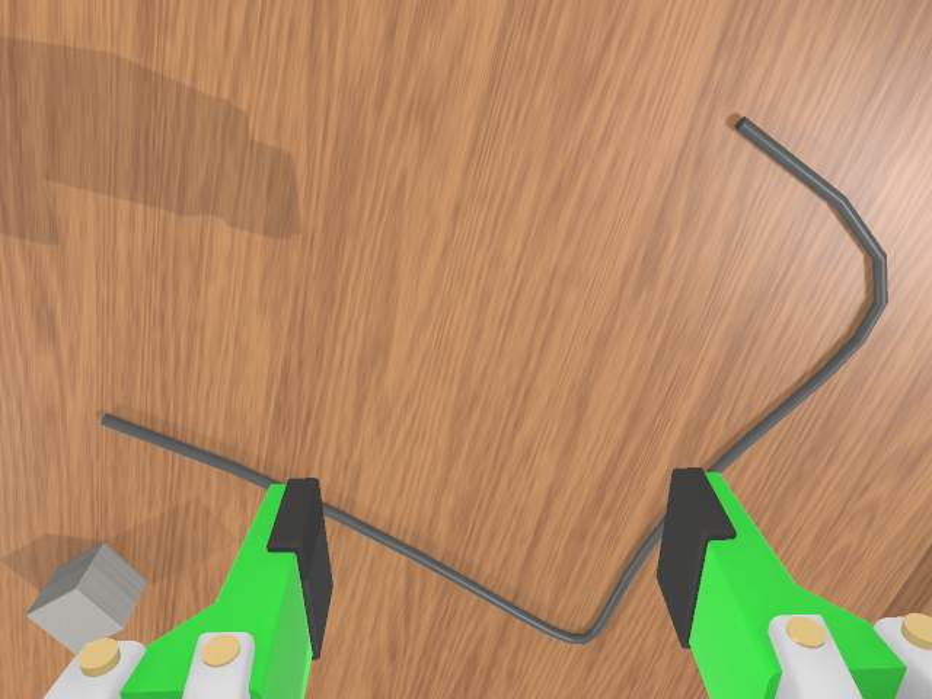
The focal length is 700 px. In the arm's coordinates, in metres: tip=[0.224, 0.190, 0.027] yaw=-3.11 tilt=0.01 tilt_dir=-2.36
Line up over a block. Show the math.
Block: at (88, 597)
Spot straight below the gripper: (470, 289)
Error right in the picture ≈ -0.140 m
Error up in the picture ≈ -0.107 m
Picture right, in the arm's axes = (cos(yaw), sin(yaw)) = (cos(-3.11), sin(-3.11)) = (-1.000, -0.032)
Picture up, in the arm's axes = (-sin(yaw), cos(yaw)) = (0.032, -1.000)
Move = error right × picture right + error up × picture up = -0.140 × (-1.000, -0.032) + (-0.107) × (0.032, -1.000) = (0.137, 0.111) m
Goal = tip + move = (0.224, 0.190) + (0.137, 0.111) = (0.361, 0.301) m
Length of the move = √(0.137² + 0.111²) = 0.176 m
Lined up before the move (within 0.02 m)? 0.176 ≥ 0.02, so no
